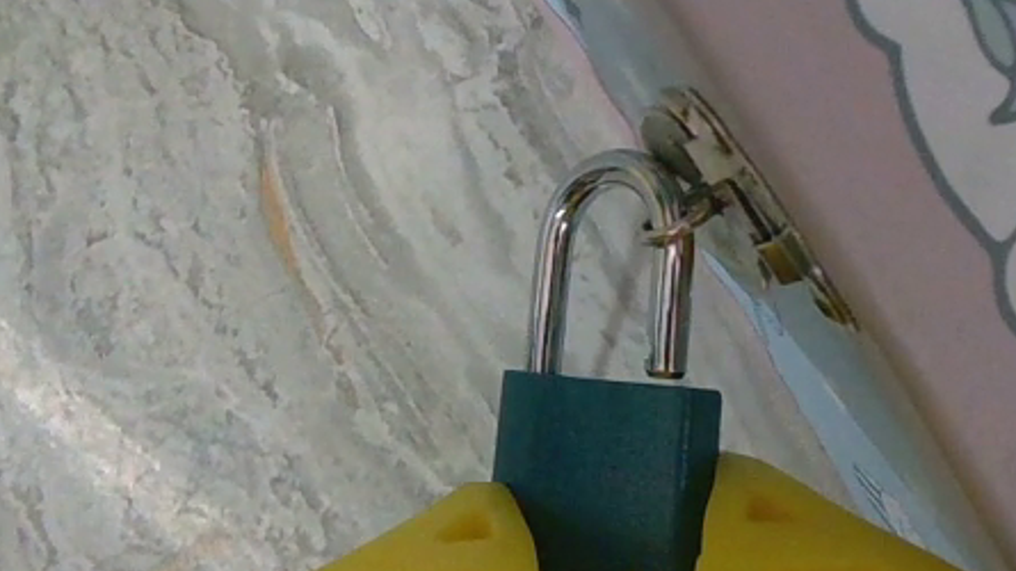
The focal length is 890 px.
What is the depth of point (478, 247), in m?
0.131
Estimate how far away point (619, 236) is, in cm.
13.3
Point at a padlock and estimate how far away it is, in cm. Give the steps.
Location: (606, 462)
Edges: (503, 381), (720, 415)
Span in the image = √((720 − 503)² + (415 − 381)²) = 220 px
Physical span ≈ 2.3 cm
Depth = focal length × physical span / span in the image = 890 × 2.3 / 220 = 9.3 cm
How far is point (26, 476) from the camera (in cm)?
12.4
